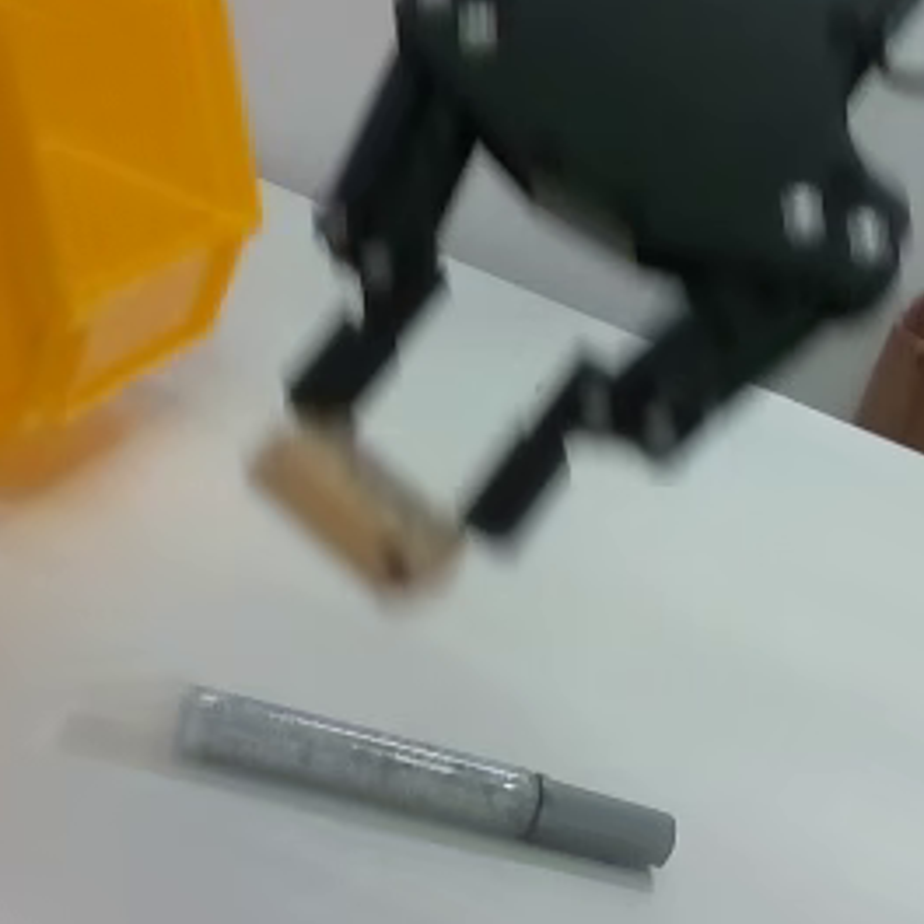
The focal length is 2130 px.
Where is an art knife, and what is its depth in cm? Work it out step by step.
Location: (425, 775)
Endpoints: (176, 718), (674, 849)
Span in the image = √((674 - 176)² + (849 - 718)²) = 515 px
Real span ≈ 10.8 cm
Depth = focal length · real span / span in the image = 2130 · 10.8 / 515 = 44.7 cm
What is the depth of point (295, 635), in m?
0.499
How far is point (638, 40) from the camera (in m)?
0.334
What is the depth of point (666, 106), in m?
0.330
